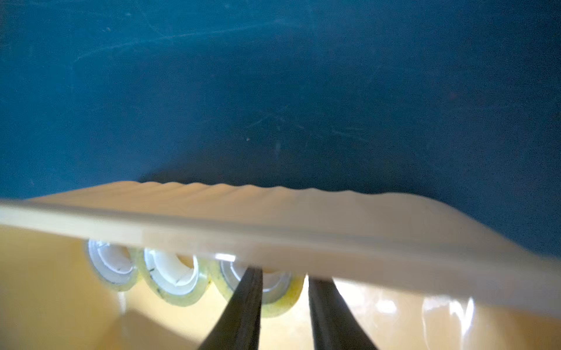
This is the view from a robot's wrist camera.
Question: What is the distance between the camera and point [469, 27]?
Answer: 7.0cm.

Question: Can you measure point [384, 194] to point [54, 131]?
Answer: 21.7cm.

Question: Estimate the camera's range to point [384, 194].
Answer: 8.6cm.

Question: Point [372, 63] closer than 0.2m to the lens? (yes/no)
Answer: Yes.

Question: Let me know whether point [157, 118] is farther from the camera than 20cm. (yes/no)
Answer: No.

